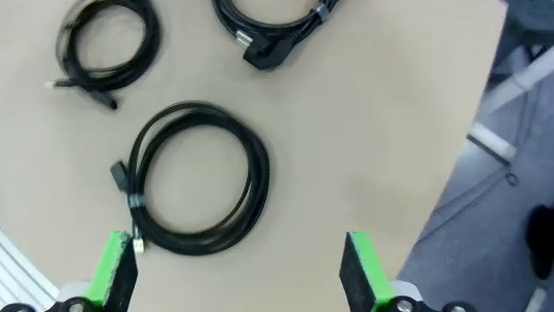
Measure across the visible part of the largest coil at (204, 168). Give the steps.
Real size ≈ 15.6 cm
Edge pixels: (148, 241), (242, 121)
Size in the image = sqrt((242 - 148)^2 + (241 - 121)^2) = 152 px
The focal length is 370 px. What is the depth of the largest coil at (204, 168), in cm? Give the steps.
Depth = focal length * real size / size in the image = 370 * 15.6 / 152 = 38.0 cm
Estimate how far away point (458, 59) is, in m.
0.362
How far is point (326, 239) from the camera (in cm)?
35.5
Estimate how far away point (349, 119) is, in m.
0.373
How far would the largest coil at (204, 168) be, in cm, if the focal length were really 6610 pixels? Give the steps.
Depth = focal length * real size / size in the image = 6610 * 15.6 / 152 = 678.4 cm
